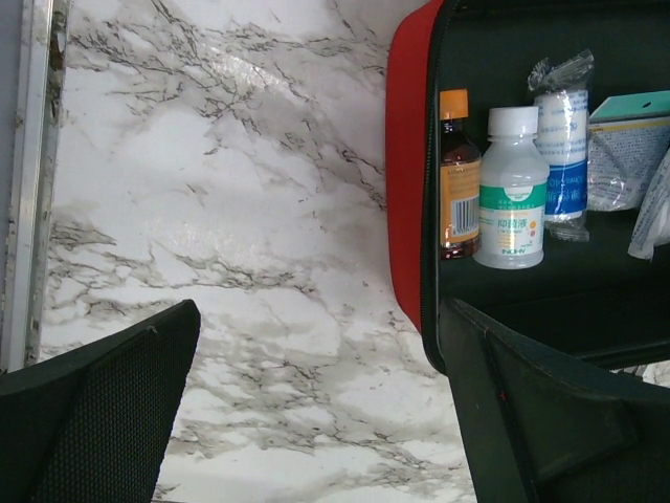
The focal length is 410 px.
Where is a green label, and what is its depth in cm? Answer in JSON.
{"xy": [494, 198], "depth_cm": 25.6}
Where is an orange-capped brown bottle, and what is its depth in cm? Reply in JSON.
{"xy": [459, 154], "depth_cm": 24.0}
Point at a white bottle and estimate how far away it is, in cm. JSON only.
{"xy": [515, 170], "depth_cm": 24.8}
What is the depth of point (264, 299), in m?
0.305
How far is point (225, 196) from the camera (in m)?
0.276
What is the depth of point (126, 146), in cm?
25.7
